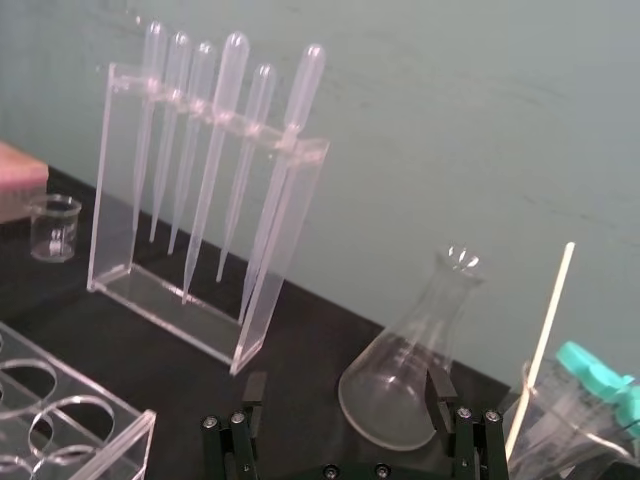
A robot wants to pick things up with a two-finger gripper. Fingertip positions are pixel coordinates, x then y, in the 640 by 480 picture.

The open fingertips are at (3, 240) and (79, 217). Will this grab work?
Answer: Yes

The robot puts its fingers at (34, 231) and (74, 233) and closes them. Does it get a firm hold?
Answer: No

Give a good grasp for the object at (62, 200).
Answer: [[13, 231], [92, 234]]

